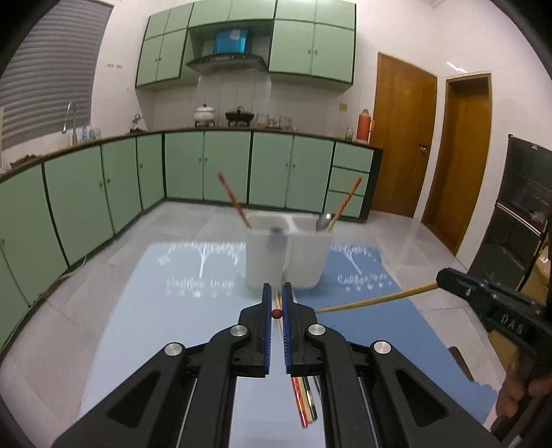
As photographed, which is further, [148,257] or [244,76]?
[244,76]

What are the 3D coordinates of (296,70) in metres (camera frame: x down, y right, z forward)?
(-1.475, 0.177, 1.471)

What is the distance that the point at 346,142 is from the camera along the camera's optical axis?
166.3cm

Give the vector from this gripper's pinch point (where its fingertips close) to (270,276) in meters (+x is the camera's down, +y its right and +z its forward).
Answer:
(0.038, -0.011, 0.234)

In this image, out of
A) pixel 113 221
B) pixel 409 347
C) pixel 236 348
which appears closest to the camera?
pixel 236 348

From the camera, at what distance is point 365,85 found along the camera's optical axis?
1794 millimetres

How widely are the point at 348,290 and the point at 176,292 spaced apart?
1.075ft

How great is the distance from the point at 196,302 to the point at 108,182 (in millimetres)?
1420

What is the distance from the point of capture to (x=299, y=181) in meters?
1.88

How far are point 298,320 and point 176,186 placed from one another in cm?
224.8

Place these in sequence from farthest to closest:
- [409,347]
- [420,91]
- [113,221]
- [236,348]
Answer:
[420,91] → [113,221] → [409,347] → [236,348]

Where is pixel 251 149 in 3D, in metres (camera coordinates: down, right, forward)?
(-0.757, -0.224, 1.778)

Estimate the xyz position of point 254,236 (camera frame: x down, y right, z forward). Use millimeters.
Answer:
(4, -34, 321)

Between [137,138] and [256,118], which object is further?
[256,118]

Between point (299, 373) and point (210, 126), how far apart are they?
216.9 centimetres

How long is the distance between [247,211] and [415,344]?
186.0 cm

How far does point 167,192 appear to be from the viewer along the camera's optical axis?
203.6 centimetres

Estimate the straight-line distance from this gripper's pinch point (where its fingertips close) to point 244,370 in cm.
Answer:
6.9

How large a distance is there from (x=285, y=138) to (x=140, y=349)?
5.936 ft

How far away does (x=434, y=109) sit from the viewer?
1755 mm

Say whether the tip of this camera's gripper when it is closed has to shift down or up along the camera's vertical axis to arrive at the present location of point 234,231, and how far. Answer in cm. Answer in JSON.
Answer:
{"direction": "up", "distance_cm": 5.6}

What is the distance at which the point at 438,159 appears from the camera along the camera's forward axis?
194.0cm

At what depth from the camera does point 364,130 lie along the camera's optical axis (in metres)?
1.71

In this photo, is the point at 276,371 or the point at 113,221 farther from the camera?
the point at 113,221

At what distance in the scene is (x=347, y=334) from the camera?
30.0cm

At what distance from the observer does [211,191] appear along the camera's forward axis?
2.00 meters

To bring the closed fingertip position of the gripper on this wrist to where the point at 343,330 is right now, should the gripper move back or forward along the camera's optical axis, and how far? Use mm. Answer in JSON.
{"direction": "forward", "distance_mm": 176}
